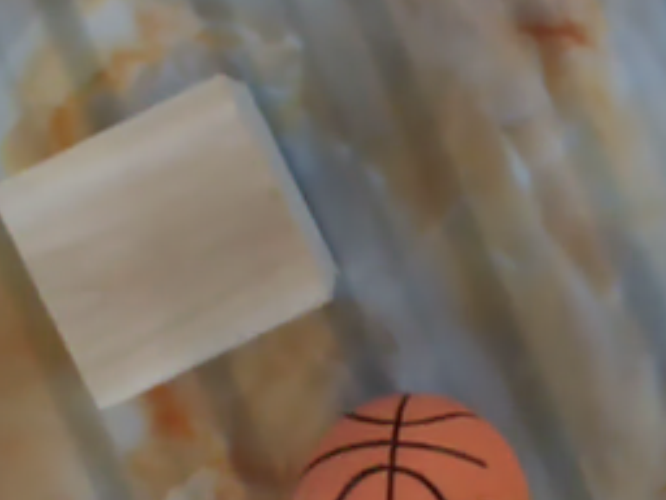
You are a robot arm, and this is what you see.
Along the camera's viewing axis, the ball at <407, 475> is 280 millimeters out.
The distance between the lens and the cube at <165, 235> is 272 millimeters.
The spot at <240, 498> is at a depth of 340 millimeters.
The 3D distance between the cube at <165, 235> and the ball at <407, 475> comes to 80 millimeters.
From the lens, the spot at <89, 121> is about 332 millimeters away.
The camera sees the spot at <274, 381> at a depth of 337 millimeters.
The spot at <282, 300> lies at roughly 272 millimeters from the camera.
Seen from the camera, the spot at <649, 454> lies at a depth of 335 millimeters.
